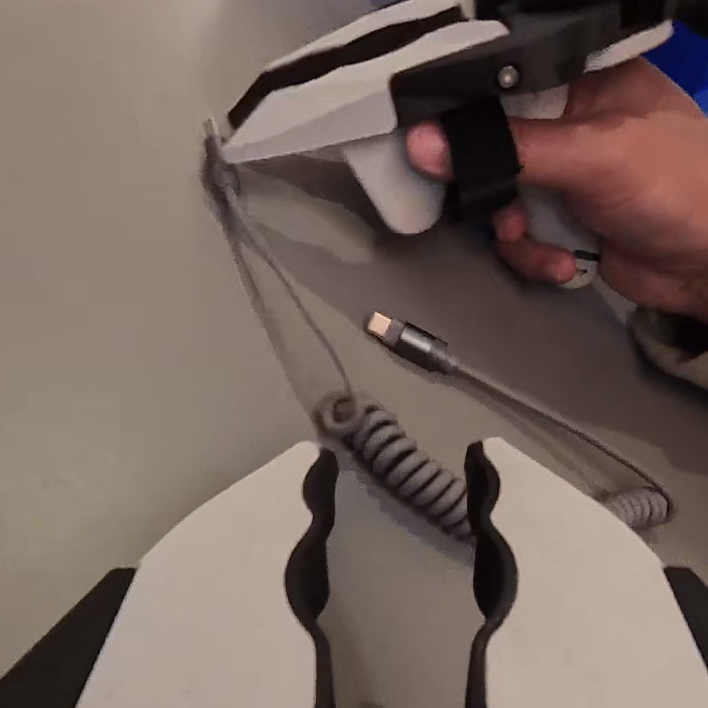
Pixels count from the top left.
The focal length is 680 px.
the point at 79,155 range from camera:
26.4 cm
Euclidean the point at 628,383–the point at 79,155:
24.0 cm
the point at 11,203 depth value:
24.0 cm
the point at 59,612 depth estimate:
16.4 cm
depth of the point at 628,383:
30.9 cm
